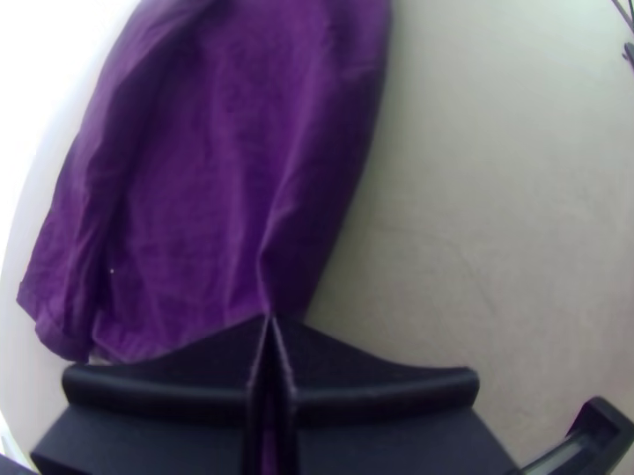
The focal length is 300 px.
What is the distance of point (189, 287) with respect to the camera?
14.8 centimetres

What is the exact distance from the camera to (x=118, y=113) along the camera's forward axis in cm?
17.2

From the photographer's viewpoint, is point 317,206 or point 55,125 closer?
point 317,206

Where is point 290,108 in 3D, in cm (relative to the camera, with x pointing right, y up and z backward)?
(-1.3, 7.1, -15.6)

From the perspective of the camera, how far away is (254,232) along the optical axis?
0.474 feet

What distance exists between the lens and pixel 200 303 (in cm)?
14.4

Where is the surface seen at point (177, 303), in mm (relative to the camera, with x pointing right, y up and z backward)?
(-74, -35, -147)

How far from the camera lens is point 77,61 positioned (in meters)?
0.361

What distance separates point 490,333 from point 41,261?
0.329 meters

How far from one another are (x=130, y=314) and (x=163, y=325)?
0.100 ft

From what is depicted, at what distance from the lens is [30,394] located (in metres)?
0.194

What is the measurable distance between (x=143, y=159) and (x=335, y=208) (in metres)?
0.141

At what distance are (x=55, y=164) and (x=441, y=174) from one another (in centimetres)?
40.6

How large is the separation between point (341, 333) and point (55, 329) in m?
0.202

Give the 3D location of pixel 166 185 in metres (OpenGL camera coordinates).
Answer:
(-0.092, 0.033, -0.170)

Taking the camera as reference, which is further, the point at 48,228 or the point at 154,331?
the point at 48,228

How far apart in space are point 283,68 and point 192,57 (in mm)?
84

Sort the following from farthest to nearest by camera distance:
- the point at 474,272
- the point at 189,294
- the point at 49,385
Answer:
the point at 49,385, the point at 189,294, the point at 474,272

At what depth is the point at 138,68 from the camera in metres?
0.173

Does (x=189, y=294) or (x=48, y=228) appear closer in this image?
(x=189, y=294)

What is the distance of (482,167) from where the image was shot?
123mm

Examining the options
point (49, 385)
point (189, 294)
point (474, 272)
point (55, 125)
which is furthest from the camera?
point (55, 125)

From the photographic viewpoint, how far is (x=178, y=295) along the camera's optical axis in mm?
148
